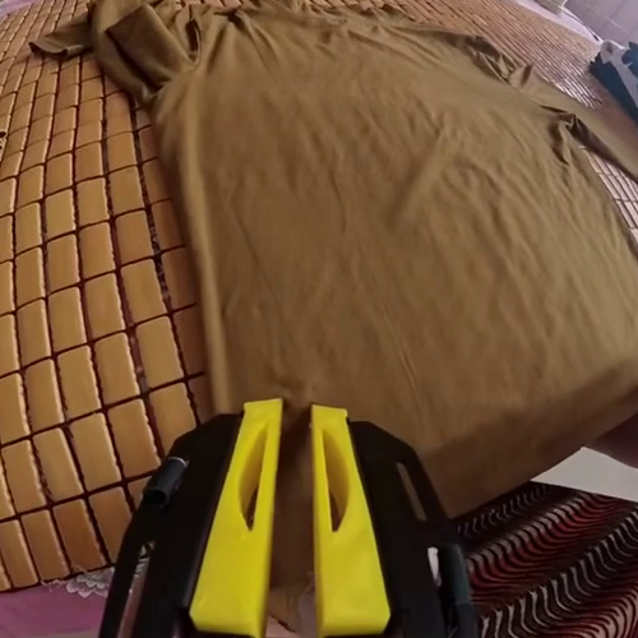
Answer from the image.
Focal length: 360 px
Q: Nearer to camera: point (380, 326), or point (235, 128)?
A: Point (380, 326)
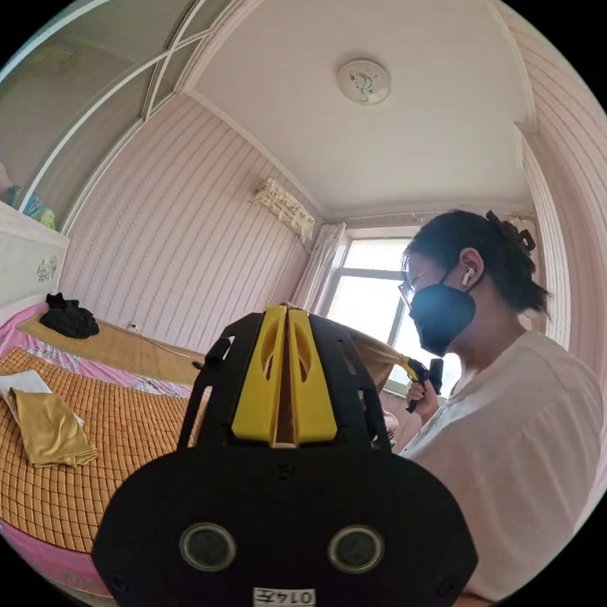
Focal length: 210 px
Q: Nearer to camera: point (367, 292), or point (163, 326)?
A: Point (163, 326)
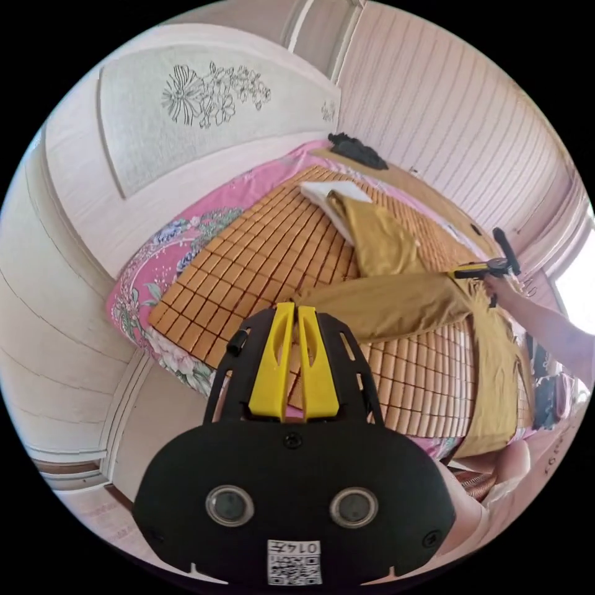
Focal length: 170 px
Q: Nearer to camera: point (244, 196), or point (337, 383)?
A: Point (337, 383)
